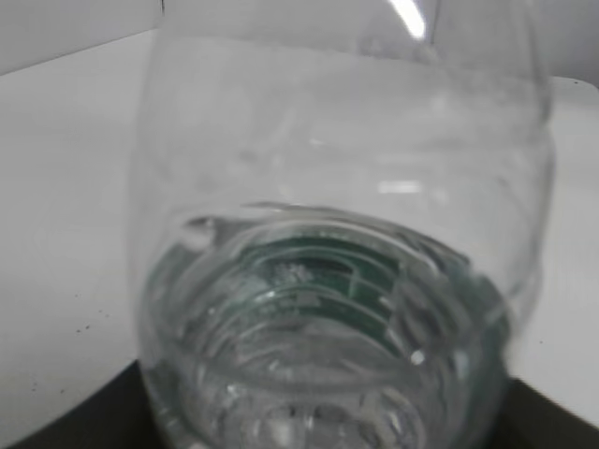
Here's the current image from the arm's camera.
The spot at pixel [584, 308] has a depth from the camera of 0.220 metres.
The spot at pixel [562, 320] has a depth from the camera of 0.212 metres.
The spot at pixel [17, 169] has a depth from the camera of 0.288 metres.
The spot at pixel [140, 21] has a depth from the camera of 0.625 metres.
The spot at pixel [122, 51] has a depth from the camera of 0.524 metres.
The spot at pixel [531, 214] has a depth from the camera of 0.288 metres.
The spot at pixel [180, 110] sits 0.376 metres from the camera.
